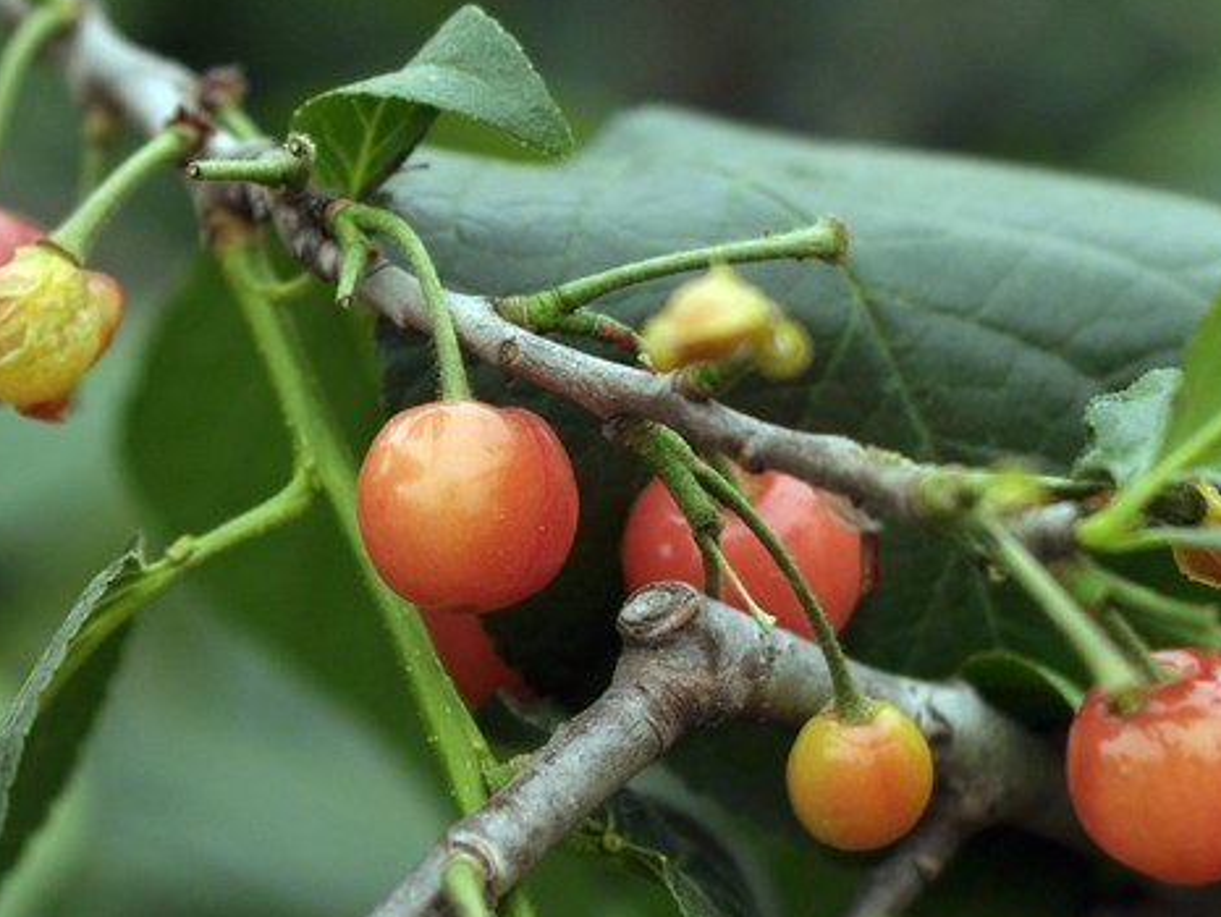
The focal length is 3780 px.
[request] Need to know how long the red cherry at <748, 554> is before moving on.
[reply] Best guess, 17 millimeters.
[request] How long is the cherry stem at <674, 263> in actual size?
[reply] Looks like 22 millimeters.
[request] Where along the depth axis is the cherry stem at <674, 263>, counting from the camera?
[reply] Around 234 millimeters.
